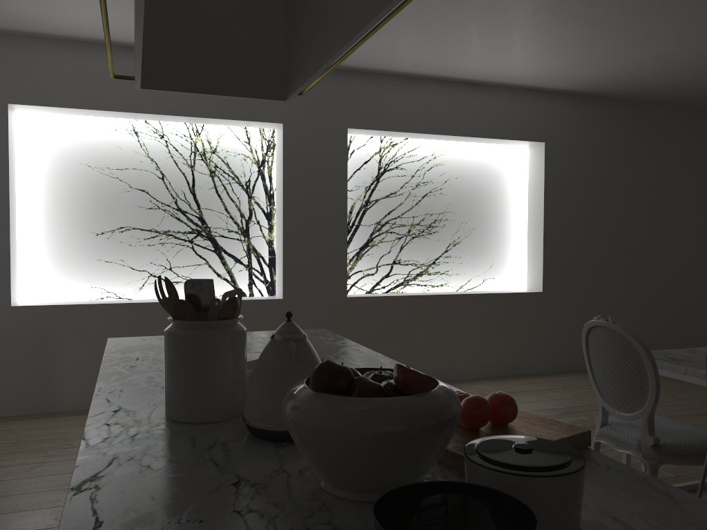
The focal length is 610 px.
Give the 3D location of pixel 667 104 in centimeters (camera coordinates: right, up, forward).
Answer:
(287, 146, 558)

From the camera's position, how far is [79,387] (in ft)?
13.1

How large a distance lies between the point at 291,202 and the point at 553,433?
351cm

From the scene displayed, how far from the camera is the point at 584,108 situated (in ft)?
17.3

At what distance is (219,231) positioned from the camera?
466 cm

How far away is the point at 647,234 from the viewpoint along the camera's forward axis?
555cm

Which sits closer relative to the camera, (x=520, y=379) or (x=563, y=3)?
(x=563, y=3)

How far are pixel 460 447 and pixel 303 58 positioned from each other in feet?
3.27

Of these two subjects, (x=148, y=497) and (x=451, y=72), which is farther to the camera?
(x=451, y=72)

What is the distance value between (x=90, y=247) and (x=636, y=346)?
363cm

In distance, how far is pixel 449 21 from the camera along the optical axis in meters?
3.54

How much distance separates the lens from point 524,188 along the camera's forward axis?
18.3 ft

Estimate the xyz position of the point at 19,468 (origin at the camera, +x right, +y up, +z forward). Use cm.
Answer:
(-160, -98, 294)

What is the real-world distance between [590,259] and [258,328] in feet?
9.71

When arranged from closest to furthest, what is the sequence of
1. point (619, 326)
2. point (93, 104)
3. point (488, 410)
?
point (488, 410), point (619, 326), point (93, 104)

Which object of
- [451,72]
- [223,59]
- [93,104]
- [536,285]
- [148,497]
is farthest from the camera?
[536,285]

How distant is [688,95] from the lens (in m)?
5.26

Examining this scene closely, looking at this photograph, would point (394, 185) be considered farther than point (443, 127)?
Yes

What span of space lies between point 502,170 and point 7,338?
409 cm

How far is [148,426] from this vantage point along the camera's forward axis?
4.03ft

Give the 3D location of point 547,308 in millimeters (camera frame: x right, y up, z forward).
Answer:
(1648, -373, 5210)

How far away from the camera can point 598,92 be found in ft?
17.0

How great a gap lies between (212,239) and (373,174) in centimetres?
142
